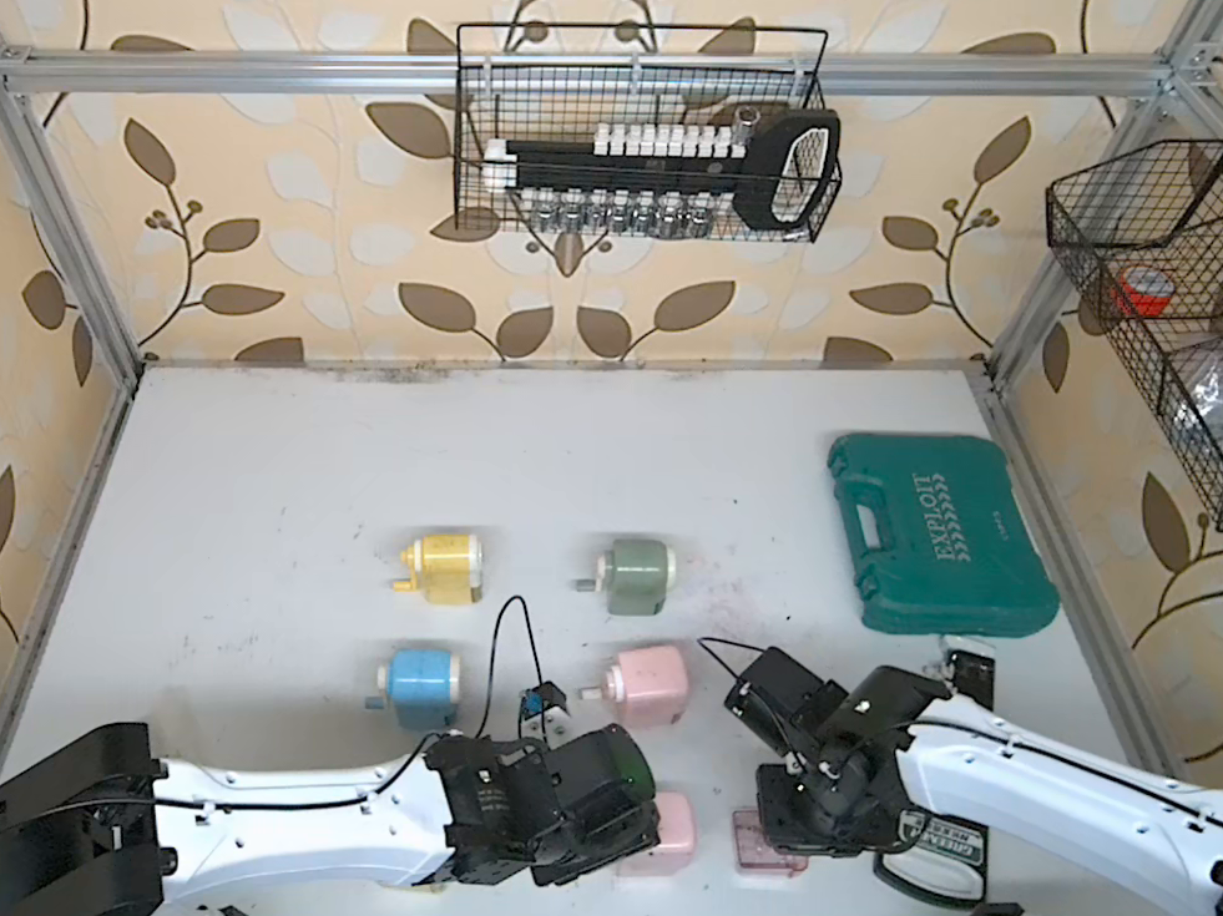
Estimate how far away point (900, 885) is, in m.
0.81
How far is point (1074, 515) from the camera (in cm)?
113.1
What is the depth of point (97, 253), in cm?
113.1
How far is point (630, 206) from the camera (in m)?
0.89
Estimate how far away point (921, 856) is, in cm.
82.8
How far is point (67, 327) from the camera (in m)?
1.13
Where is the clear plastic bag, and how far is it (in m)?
(1216, 406), 0.714 m
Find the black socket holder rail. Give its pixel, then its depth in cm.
(779, 162), 84.4 cm
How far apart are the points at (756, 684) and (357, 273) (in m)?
0.71
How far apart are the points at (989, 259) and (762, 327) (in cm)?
27.7
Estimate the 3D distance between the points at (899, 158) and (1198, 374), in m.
0.42
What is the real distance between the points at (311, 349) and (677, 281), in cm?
49.5
